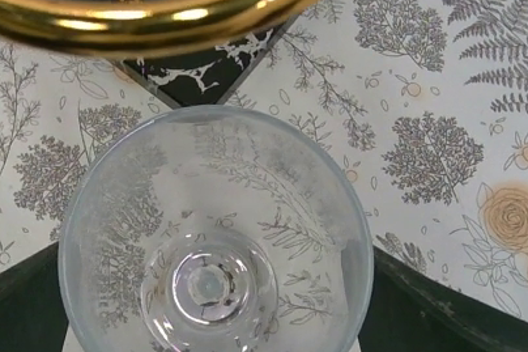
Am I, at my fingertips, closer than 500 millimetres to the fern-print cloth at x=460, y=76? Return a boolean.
true
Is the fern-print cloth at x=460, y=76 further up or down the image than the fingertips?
up
